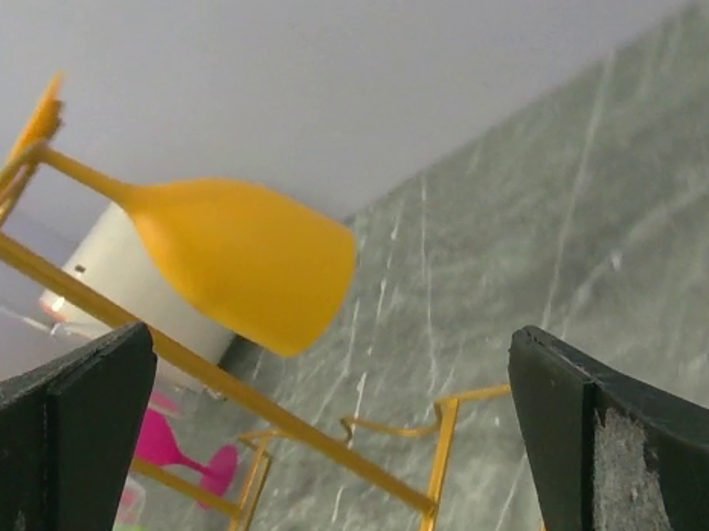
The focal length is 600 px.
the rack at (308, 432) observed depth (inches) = 12.3
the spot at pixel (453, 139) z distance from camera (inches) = 27.2
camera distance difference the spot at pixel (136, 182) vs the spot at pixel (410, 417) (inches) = 14.4
